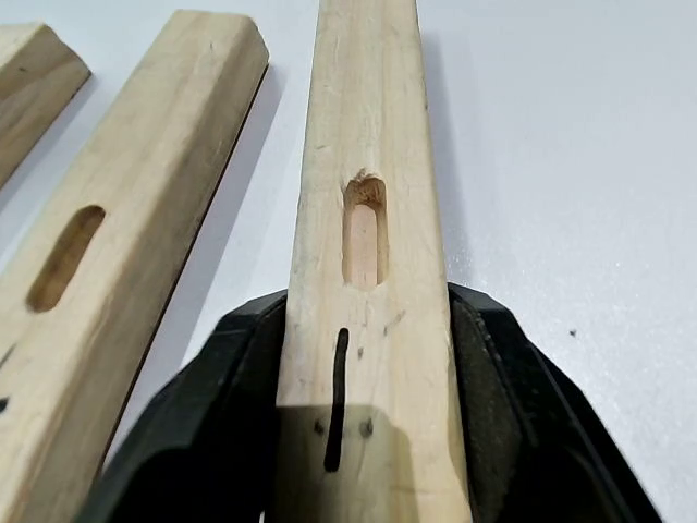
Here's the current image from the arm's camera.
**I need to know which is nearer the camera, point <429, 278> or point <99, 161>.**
Point <429, 278>.

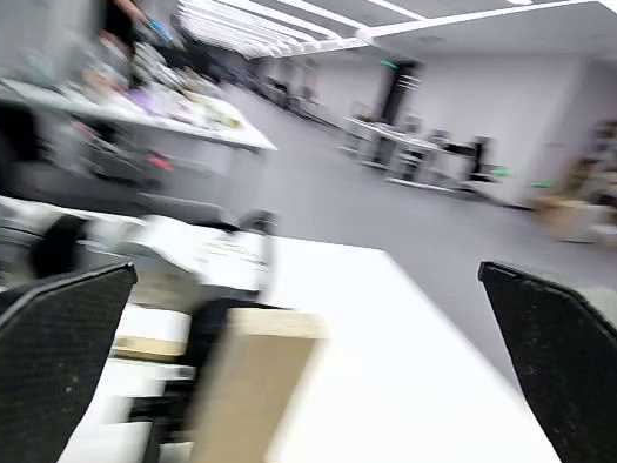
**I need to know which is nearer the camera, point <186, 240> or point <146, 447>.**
Point <146, 447>.

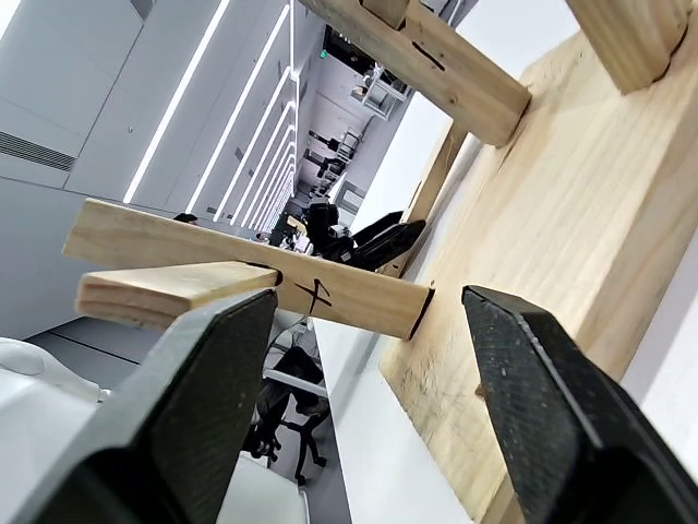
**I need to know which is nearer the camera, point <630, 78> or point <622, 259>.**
Point <622, 259>.

